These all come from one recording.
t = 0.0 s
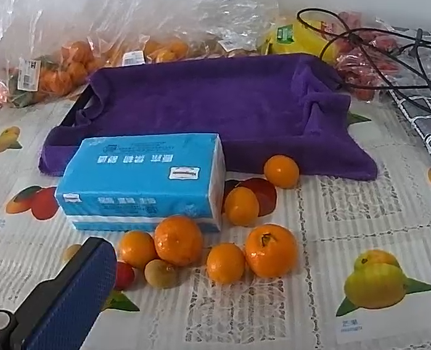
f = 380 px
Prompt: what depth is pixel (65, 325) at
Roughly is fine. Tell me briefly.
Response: Pixel (65, 325) sits about 85 millimetres away.

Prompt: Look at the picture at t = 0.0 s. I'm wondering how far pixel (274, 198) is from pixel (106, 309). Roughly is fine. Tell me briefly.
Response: ~193 millimetres

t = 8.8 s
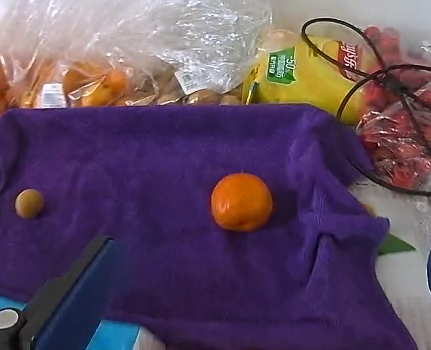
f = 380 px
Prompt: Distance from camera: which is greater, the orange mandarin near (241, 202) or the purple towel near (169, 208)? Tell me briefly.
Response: It's the purple towel.

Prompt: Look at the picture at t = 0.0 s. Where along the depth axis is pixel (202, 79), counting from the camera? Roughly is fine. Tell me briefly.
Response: 560 millimetres from the camera.

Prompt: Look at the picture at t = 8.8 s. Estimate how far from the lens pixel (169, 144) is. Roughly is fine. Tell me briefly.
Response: Depth: 360 millimetres.

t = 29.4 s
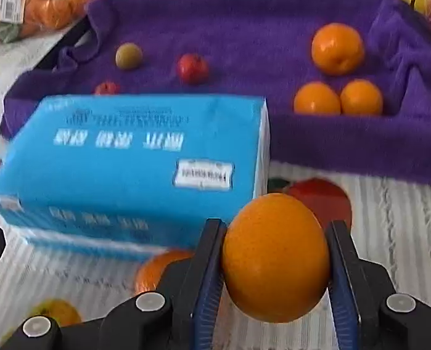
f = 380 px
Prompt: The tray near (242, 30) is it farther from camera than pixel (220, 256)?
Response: Yes.

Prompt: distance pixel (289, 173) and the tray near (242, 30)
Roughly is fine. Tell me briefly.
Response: 195 millimetres or so.

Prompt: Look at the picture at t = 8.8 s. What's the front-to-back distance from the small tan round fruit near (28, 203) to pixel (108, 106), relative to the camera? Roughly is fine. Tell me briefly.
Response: Around 57 millimetres, I think.

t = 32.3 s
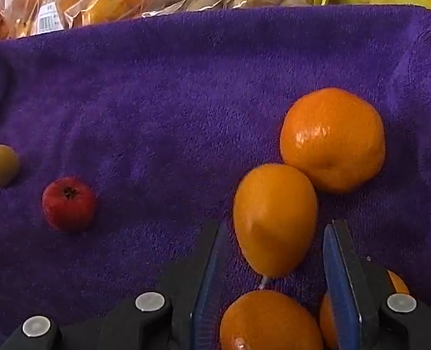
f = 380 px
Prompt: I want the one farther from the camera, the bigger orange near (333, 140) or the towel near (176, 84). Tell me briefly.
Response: The towel, it's more distant.

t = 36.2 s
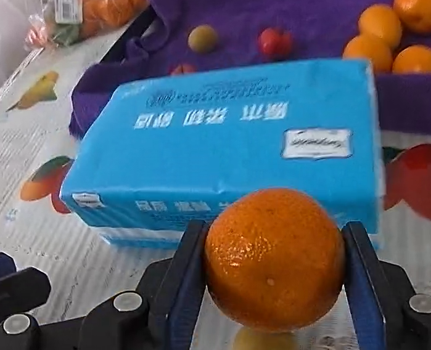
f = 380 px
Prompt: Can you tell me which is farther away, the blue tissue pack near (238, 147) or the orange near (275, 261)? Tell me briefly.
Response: The blue tissue pack is deeper.

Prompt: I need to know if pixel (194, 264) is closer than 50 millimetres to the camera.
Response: No.

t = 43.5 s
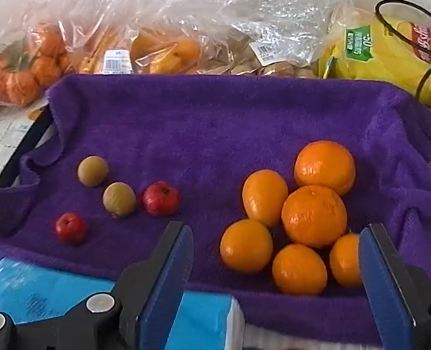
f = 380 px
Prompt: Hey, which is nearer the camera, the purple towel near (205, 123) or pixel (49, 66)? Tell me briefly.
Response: The purple towel near (205, 123), it seems.

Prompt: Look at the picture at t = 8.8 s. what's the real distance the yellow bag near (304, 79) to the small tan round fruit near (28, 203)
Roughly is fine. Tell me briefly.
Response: Just about 277 millimetres.

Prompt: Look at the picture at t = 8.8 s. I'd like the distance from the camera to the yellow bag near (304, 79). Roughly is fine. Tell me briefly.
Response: About 344 millimetres from the camera.

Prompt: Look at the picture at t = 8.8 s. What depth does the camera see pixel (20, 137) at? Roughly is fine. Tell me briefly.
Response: I'd say 373 millimetres.

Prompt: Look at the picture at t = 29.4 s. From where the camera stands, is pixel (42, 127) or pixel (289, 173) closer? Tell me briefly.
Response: That's pixel (42, 127).

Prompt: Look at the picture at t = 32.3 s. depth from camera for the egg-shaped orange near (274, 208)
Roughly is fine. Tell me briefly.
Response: Roughly 133 millimetres.

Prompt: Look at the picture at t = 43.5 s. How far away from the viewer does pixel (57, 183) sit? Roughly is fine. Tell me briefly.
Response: Somewhere near 324 millimetres.

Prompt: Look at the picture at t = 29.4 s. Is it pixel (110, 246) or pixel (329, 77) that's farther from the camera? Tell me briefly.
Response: I think pixel (329, 77).

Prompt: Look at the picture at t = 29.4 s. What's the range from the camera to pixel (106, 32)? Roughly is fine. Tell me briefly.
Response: Roughly 381 millimetres from the viewpoint.

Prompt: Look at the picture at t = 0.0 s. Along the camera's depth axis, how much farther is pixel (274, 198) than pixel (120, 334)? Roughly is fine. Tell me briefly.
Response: My estimate is 93 millimetres.

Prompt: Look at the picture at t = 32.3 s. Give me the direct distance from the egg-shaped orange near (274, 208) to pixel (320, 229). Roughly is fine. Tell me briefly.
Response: About 29 millimetres, straight-line.

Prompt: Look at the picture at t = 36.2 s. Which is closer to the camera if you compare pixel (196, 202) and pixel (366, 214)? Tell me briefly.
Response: Pixel (366, 214).

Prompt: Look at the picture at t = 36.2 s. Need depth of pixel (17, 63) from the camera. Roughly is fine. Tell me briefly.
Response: Depth: 563 millimetres.

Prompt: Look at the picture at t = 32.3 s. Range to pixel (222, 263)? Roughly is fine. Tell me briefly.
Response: The depth is 104 millimetres.

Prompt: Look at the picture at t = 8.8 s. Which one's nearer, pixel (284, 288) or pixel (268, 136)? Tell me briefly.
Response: That's pixel (284, 288).

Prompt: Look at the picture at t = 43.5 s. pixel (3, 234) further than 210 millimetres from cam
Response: Yes.

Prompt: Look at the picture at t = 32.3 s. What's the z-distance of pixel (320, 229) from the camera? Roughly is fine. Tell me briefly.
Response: 150 millimetres or so.

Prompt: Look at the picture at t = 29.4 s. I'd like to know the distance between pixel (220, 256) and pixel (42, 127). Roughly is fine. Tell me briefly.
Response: I'd say 157 millimetres.

